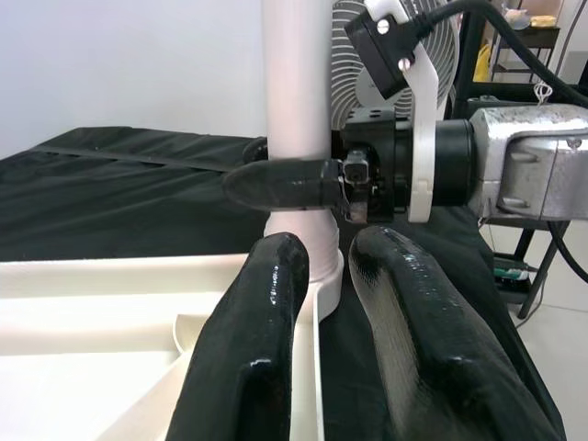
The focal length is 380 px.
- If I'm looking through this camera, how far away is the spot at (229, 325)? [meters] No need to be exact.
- Estimated at 0.06m.
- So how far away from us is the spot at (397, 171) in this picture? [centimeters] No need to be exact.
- That's 20cm.
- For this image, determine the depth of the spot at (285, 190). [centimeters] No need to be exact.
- Depth: 19cm.
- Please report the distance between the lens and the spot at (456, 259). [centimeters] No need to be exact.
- 33cm, roughly.
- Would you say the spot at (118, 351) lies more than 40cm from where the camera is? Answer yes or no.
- No.
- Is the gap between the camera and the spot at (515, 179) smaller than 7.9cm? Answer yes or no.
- No.
